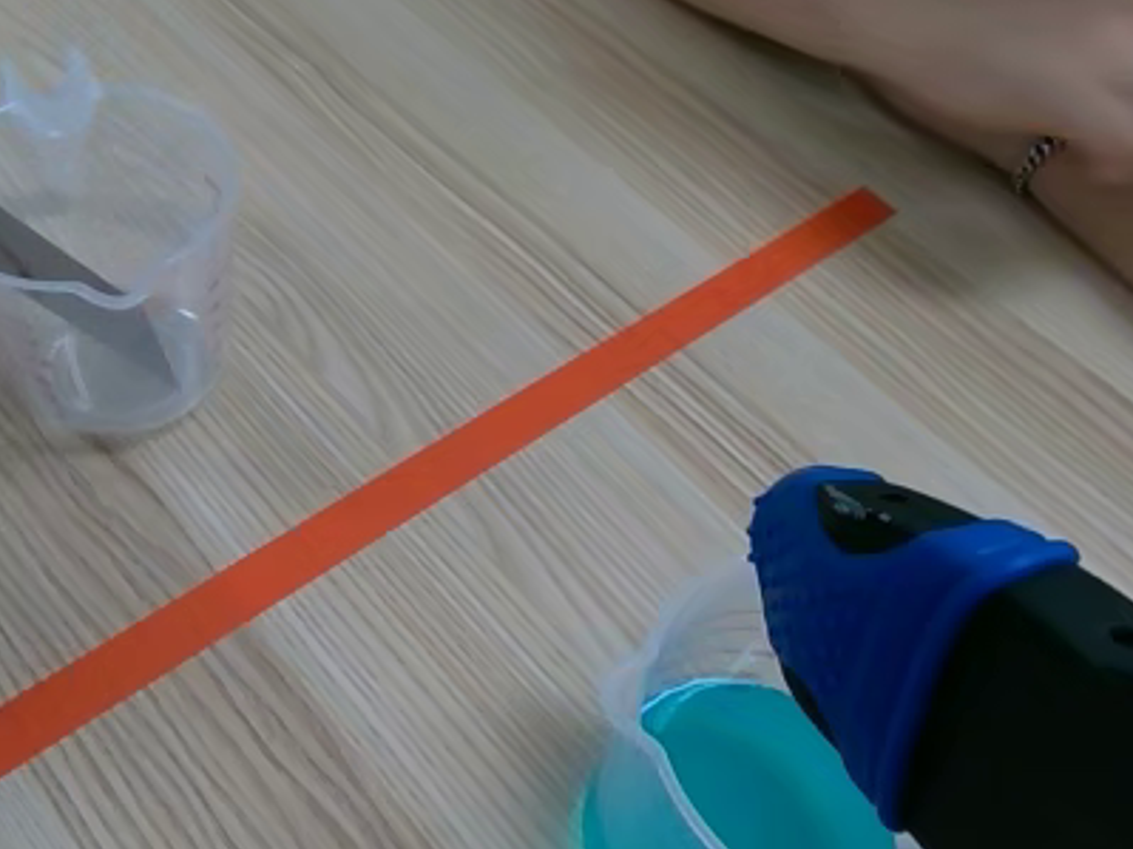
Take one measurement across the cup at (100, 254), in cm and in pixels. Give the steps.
Real size ≈ 13.2 cm
Endpoints: (72, 52), (127, 437)
Size in the image = √((127 − 72)² + (437 − 52)²) = 389 px
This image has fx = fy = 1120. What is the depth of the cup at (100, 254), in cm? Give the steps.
Distance from the camera = focal length × real size ÷ size in the image = 1120 × 13.2 ÷ 389 = 38.0 cm
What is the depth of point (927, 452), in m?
0.416
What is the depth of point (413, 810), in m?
0.328
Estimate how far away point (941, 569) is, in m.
0.086
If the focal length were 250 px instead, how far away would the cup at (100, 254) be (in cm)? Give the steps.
Distance from the camera = focal length × real size ÷ size in the image = 250 × 13.2 ÷ 389 = 8.5 cm
